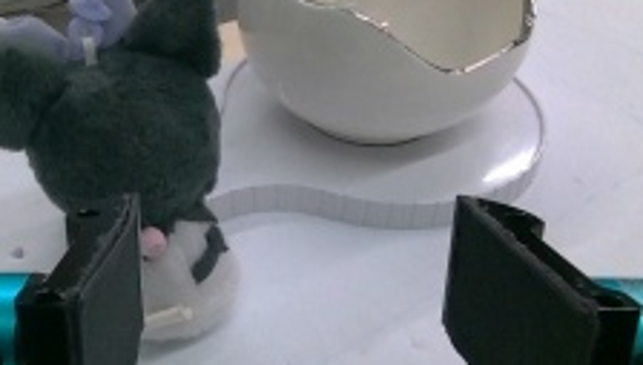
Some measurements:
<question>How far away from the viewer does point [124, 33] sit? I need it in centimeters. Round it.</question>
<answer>about 19 centimeters</answer>
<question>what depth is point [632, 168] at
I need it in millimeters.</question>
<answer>about 335 millimeters</answer>
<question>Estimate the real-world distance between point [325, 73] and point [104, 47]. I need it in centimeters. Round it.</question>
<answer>about 10 centimeters</answer>
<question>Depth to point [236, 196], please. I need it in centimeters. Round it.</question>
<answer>about 28 centimeters</answer>
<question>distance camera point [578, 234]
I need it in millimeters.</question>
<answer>about 294 millimeters</answer>
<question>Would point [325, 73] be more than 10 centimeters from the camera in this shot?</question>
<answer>yep</answer>
